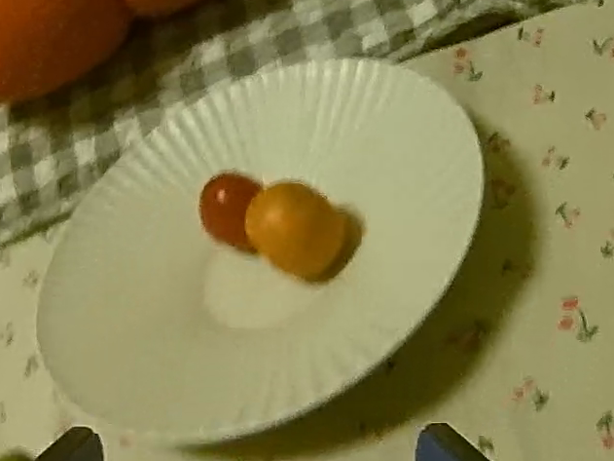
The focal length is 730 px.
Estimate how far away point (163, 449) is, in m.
0.30
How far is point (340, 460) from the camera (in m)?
0.26
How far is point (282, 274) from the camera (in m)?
0.33
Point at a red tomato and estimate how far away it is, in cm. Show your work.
Position in the image: (224, 201)
Edge pixels: (223, 242), (233, 172)
Span in pixels = √((233 − 223)² + (242 − 172)²) = 71 px
Real span ≈ 3.3 cm
Depth = focal length × real span / span in pixels = 730 × 3.3 / 71 = 33.9 cm
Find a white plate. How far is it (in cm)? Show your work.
Position in the image: (170, 332)
Edge pixels: (72, 402), (452, 98)
Span in pixels = √((452 − 72)² + (402 − 98)²) = 487 px
Real span ≈ 20.5 cm
Depth = focal length × real span / span in pixels = 730 × 20.5 / 487 = 30.7 cm
